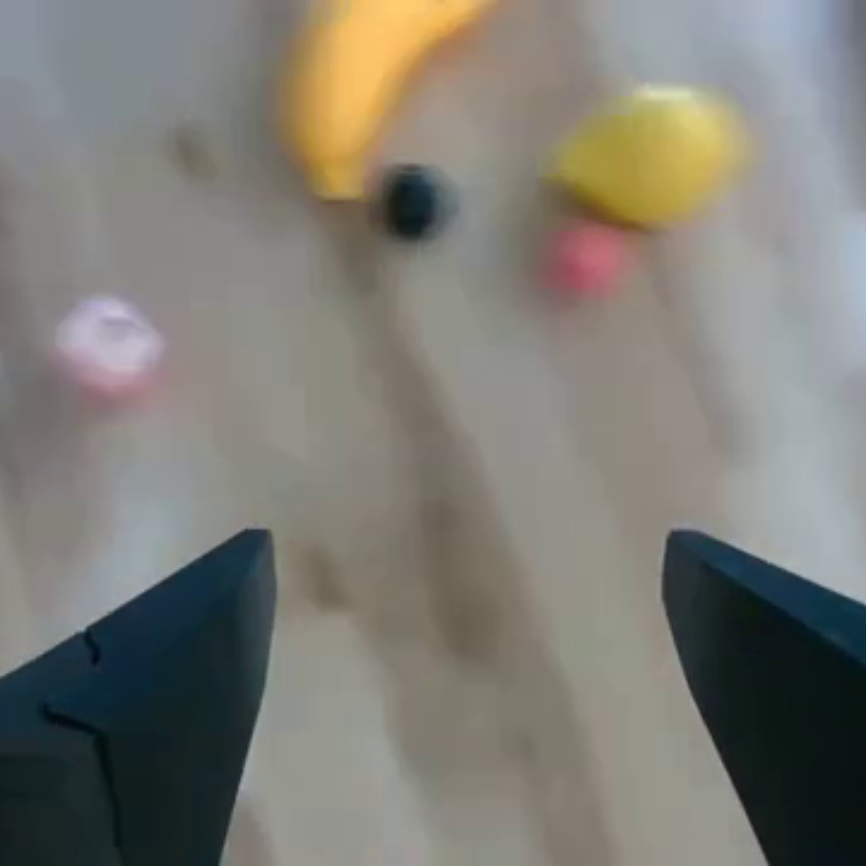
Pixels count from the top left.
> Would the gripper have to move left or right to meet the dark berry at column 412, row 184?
left
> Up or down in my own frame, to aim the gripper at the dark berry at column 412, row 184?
up
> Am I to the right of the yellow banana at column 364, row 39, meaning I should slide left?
yes
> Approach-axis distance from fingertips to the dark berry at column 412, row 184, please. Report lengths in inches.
6.2
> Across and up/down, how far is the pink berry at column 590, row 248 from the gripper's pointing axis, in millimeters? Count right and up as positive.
[+43, +22]
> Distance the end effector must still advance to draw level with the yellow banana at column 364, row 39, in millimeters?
164
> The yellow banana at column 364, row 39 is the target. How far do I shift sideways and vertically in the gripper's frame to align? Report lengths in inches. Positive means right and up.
[-1.1, +3.3]
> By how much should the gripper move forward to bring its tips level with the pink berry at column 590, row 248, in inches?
6.1
